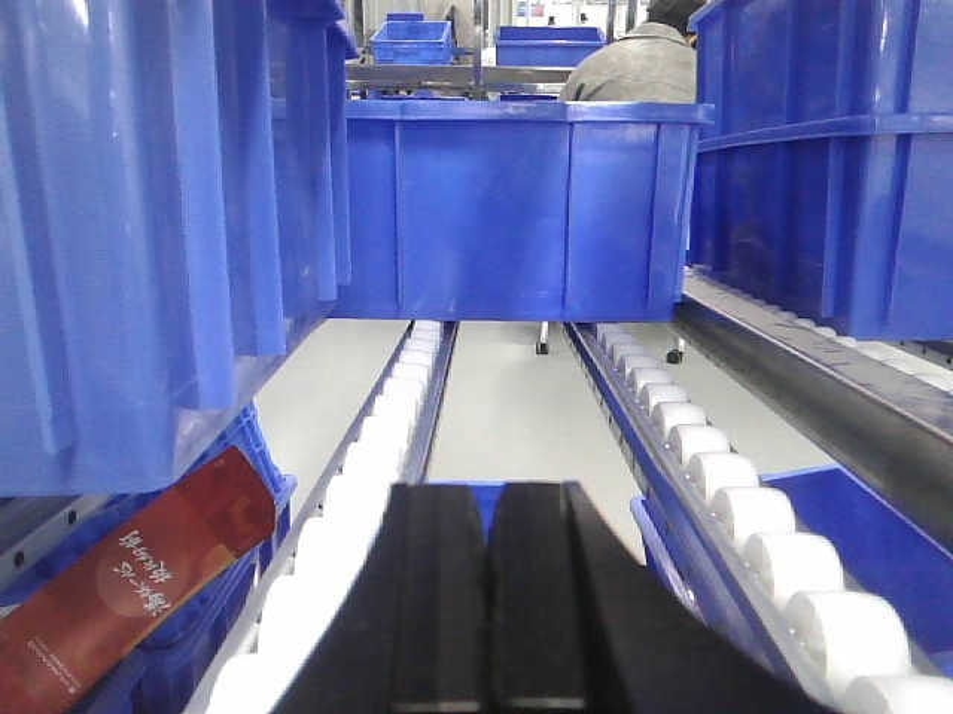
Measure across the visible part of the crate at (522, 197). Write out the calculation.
Actual size ≈ 17.2 cm
Endpoints: (521, 318), (523, 102)
Apparent size = sqrt((523 - 521)^2 + (318 - 102)^2) = 216 px
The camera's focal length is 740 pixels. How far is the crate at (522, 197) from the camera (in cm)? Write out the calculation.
Distance from the camera = focal length * actual size / apparent size = 740 * 17.2 / 216 = 58.9 cm
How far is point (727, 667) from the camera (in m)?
0.067
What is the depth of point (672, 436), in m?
0.350
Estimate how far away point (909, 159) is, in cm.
53.2
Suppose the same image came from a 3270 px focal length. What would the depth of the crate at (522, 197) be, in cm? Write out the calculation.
Distance from the camera = focal length * actual size / apparent size = 3270 * 17.2 / 216 = 260.4 cm
